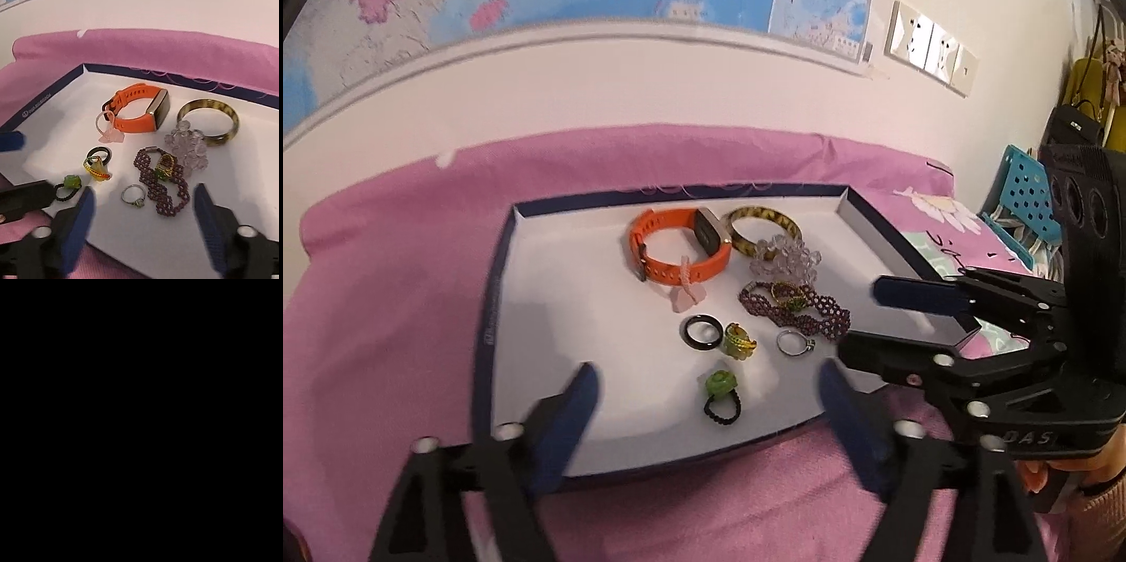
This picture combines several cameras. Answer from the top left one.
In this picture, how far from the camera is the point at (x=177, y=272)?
about 11.6 centimetres
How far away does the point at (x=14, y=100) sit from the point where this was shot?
about 29.4 centimetres
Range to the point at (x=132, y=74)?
about 24.4 centimetres
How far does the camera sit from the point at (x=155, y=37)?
about 29.3 centimetres
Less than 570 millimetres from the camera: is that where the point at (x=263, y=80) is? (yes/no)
yes
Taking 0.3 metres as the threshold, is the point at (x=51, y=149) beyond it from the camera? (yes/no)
no
